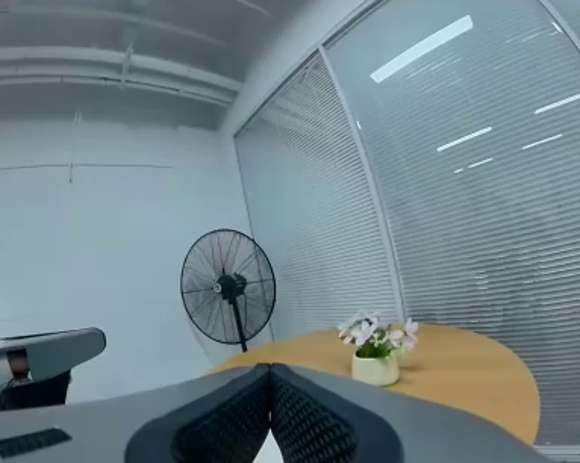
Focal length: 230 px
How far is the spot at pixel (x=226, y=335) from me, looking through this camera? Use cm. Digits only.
140.5
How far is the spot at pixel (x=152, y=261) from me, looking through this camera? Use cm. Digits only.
147.5
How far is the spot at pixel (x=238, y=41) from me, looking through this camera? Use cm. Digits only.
184.8
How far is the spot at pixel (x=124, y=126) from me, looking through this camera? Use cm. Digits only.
160.4
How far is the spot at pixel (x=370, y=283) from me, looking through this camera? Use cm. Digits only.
111.8
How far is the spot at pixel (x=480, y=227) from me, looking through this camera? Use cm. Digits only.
76.0
